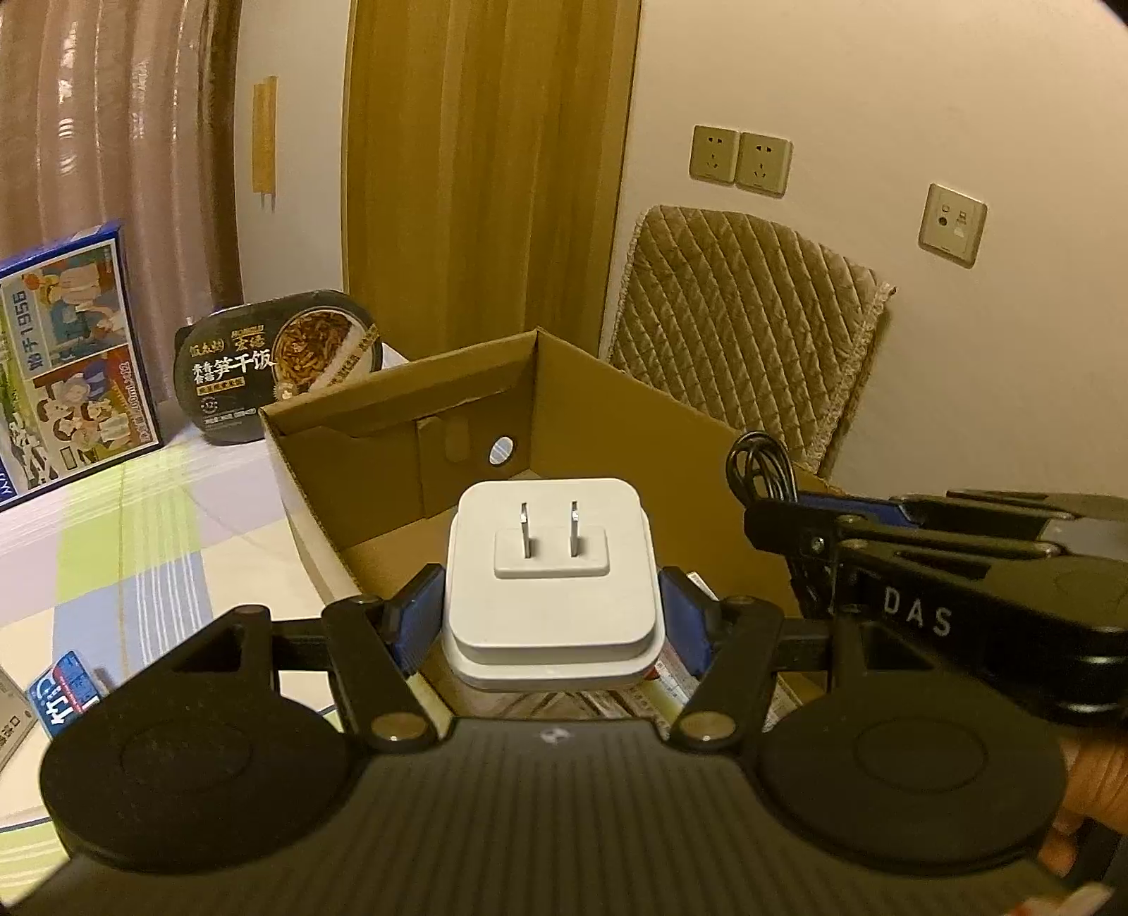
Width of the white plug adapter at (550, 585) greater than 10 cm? no
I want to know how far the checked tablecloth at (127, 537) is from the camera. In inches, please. 12.8 in
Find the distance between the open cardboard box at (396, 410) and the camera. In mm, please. 330 mm
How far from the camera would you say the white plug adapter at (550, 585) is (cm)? 13.1 cm
